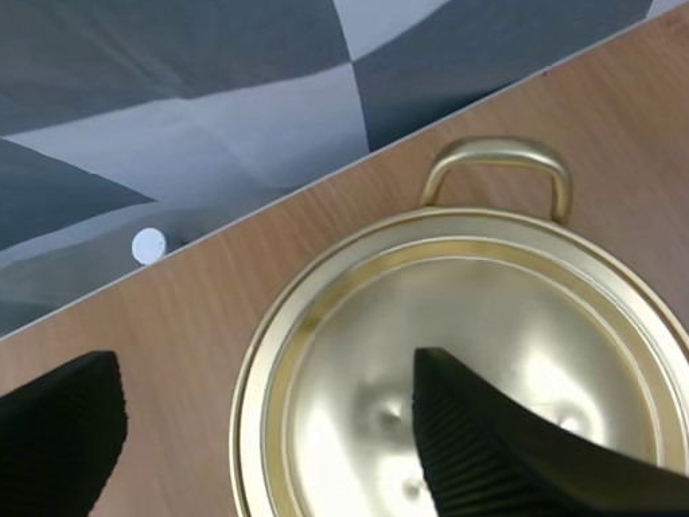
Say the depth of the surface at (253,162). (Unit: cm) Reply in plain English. Measured from the camera, the surface at (253,162) is 30.7 centimetres away.
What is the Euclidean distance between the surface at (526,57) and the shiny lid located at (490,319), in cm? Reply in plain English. As the crow flies, the surface at (526,57) to the shiny lid located at (490,319) is 14.7 centimetres.
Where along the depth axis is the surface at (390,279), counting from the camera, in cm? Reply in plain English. The surface at (390,279) lies at roughly 21.1 centimetres from the camera.
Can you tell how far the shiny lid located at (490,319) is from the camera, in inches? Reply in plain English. The shiny lid located at (490,319) appears at a camera distance of 8.0 inches.
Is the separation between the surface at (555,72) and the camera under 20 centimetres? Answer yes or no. No
